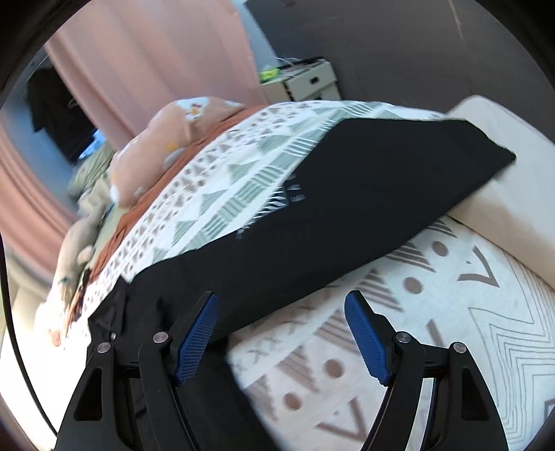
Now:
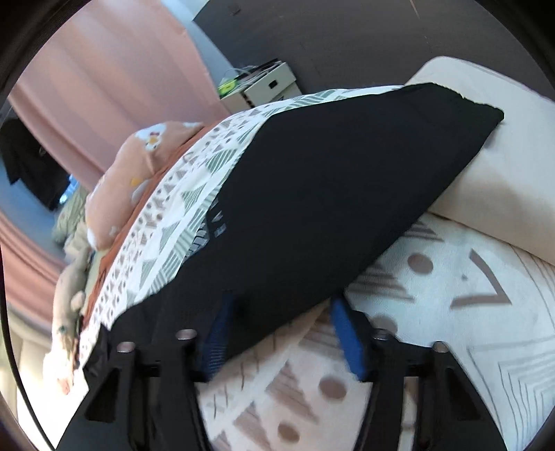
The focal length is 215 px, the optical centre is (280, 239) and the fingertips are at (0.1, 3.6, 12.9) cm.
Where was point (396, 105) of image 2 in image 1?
[435, 136]
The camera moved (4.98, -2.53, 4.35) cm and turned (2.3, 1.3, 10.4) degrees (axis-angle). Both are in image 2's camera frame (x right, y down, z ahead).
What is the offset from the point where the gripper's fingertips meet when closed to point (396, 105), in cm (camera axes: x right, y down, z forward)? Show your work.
Match in image 1: (435, 136)
Lens distortion: too large to triangulate
Depth by eye ≈ 13.4 cm
Right of the camera ≈ 9.6 cm
Down from the camera ≈ -11.1 cm
Offset = (right, down, depth) - fingertips = (9.6, -11.1, 13.4) - (0.1, 3.6, 12.9) = (9.5, -14.7, 0.5) cm
Between the fingers? no
